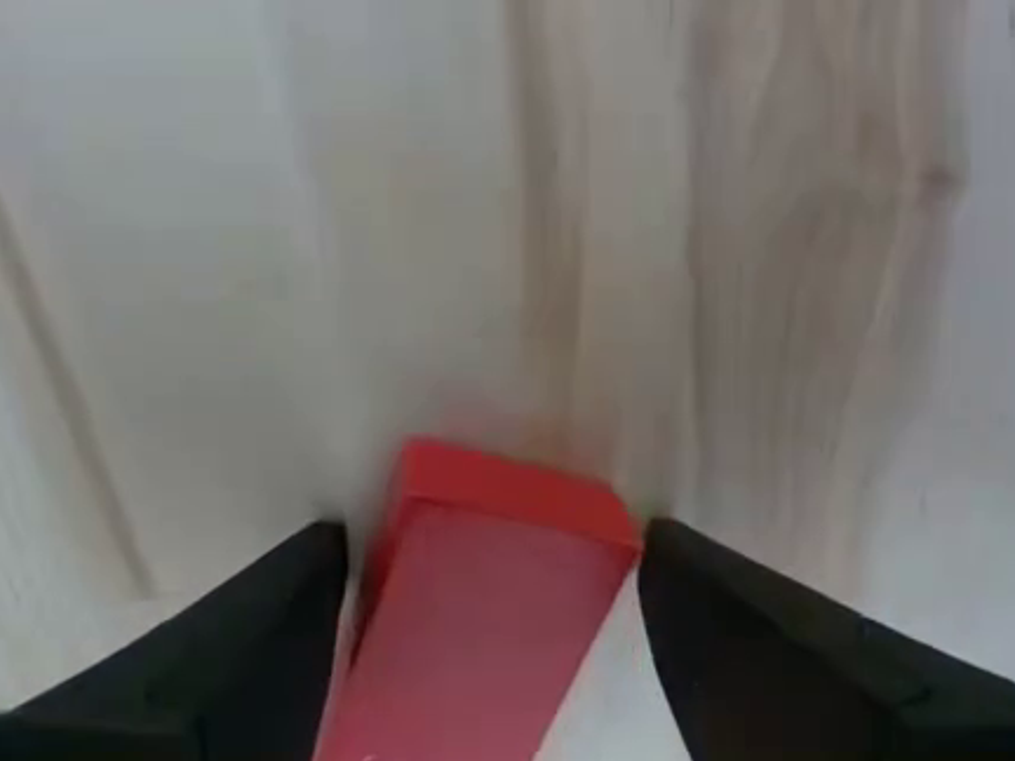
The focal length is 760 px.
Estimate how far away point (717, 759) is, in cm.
8.4
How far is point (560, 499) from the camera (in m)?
0.088
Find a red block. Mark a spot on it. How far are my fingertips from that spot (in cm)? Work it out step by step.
Where the fingertips would meet: at (490, 556), depth ≈ 10.9 cm
Red block: at (508, 548), depth ≈ 8.6 cm
Forward = object depth - fingertip depth = 8.6 - 10.9 = -2.3 cm
Right of the fingertips ≈ 0.0 cm
Down from the fingertips ≈ -0.5 cm
Total distance = sqrt(forward^2 + right^2 + down^2) = sqrt((-2.3)^2 + 0.0^2 + (-0.5)^2) = 2.4 cm
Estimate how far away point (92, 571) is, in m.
0.089
